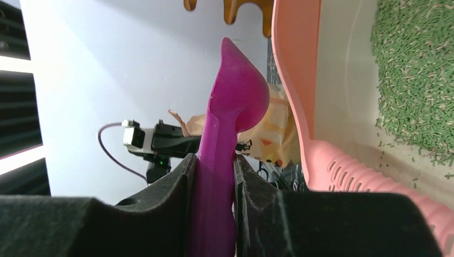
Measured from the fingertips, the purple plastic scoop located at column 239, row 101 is 46 millimetres away.
